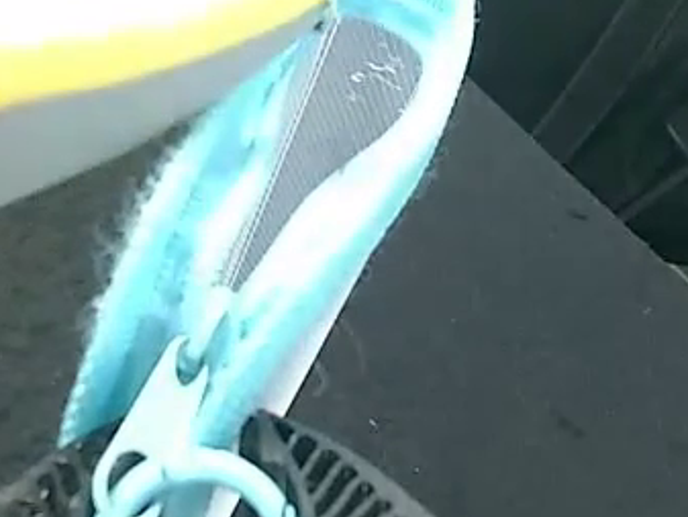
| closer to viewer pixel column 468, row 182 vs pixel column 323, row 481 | pixel column 323, row 481 |
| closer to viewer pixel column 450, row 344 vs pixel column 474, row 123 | pixel column 450, row 344 |
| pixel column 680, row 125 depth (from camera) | 28.3 inches |
